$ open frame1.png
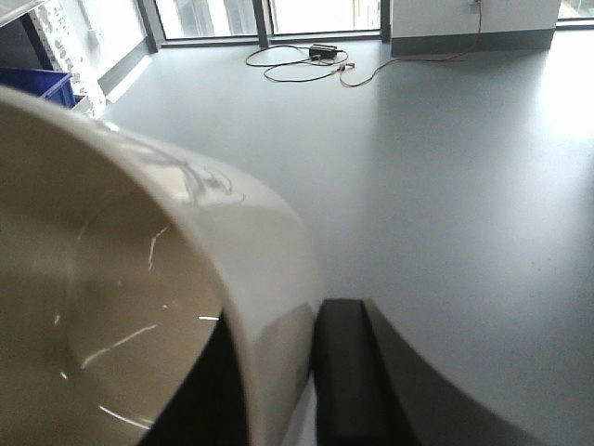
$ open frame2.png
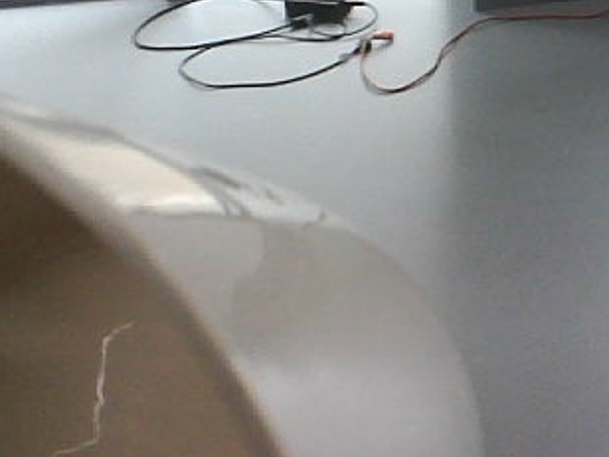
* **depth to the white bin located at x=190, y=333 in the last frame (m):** 0.09
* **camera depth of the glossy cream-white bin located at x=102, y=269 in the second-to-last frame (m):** 0.16
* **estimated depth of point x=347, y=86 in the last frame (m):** 2.37
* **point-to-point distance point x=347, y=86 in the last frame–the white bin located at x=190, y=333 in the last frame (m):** 2.31
